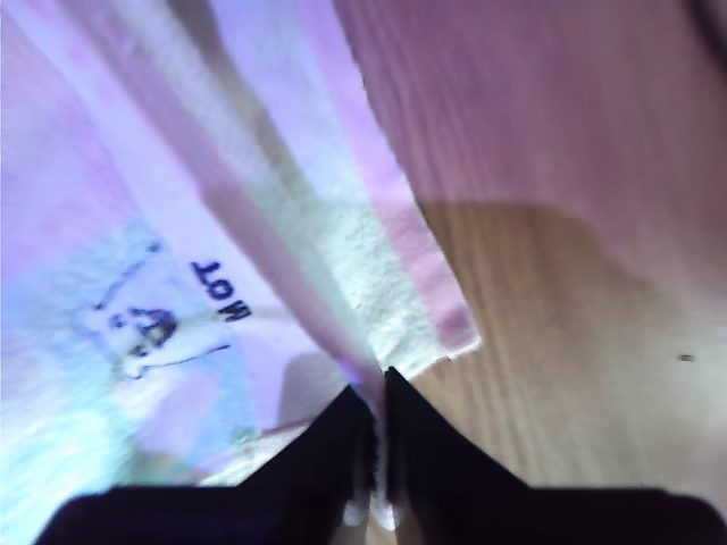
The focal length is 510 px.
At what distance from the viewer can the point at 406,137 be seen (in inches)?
6.20

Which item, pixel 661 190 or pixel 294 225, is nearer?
pixel 294 225

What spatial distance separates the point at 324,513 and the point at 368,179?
0.11 metres

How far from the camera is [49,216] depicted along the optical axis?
135 millimetres

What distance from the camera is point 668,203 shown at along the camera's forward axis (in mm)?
179

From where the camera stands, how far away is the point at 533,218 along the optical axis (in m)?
0.17

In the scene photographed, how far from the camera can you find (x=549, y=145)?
0.550 ft

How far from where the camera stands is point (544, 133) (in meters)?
0.17

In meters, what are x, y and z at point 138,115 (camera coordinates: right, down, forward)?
(-0.062, -0.043, 0.138)

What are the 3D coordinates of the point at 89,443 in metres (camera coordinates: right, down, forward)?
(-0.077, 0.046, 0.142)

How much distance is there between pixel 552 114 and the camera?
6.57 inches

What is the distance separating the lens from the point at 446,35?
0.16 meters

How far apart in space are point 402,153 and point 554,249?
60 millimetres

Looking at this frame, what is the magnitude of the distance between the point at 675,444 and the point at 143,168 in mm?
200

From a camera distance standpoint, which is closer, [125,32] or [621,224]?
[125,32]

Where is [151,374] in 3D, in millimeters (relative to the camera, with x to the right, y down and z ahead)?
(-61, 27, 143)

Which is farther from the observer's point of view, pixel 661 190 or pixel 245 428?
pixel 661 190

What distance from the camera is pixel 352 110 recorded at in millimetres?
151

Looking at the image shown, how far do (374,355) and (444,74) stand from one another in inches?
3.52

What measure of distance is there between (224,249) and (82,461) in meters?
0.07

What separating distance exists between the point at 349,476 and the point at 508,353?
99 mm
